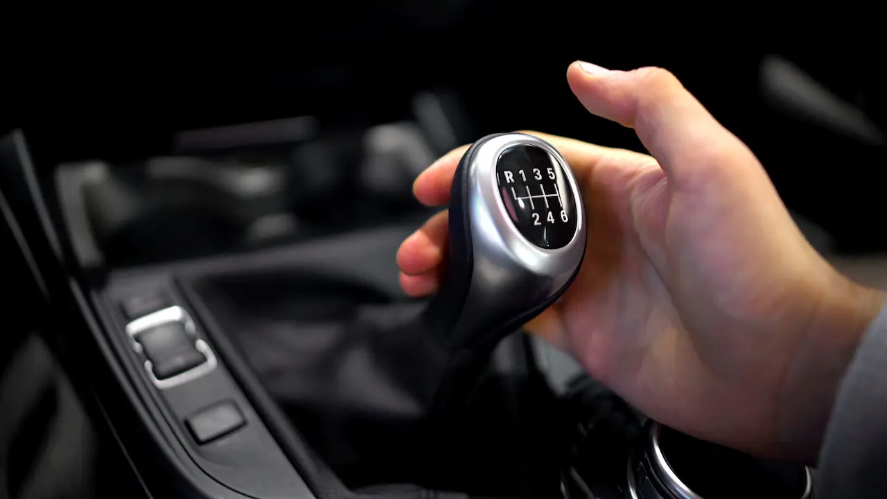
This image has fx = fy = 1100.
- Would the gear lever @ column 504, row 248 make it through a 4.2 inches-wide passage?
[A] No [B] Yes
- [B] Yes
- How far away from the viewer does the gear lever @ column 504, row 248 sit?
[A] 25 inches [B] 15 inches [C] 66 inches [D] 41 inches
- [B] 15 inches
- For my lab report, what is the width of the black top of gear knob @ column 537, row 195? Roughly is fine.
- 1 inch.
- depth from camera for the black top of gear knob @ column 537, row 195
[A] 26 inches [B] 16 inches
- [B] 16 inches
